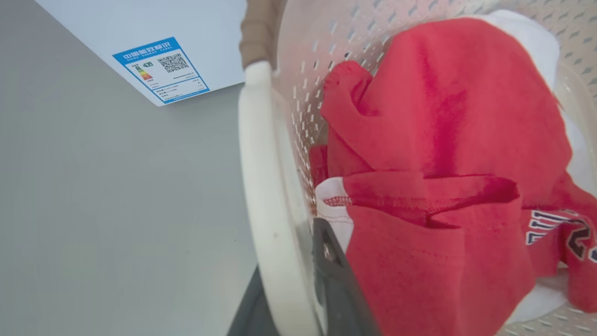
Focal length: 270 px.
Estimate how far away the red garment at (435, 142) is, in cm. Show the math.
True size ~ 17.2 cm
Opposite edges: (392, 42), (509, 314)
Apparent size = sqrt((509 - 392)**2 + (314 - 42)**2) = 296 px
Distance = focal length * true size / apparent size = 270 * 17.2 / 296 = 15.7 cm
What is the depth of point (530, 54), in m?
0.152
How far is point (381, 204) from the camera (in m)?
0.133
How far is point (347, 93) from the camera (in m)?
0.143
